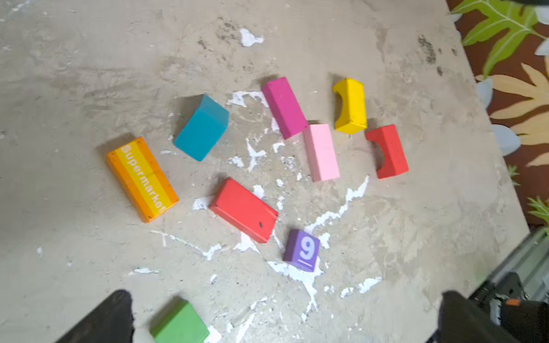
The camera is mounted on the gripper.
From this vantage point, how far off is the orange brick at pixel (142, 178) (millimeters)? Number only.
244
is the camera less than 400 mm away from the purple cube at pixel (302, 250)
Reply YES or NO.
YES.
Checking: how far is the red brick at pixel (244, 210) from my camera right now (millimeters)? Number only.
284
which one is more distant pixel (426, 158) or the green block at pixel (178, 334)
pixel (426, 158)
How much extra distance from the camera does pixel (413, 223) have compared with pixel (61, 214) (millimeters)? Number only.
202
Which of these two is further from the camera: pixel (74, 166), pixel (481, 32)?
pixel (481, 32)
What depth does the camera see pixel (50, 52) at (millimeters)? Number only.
238
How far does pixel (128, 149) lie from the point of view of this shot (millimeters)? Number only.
242
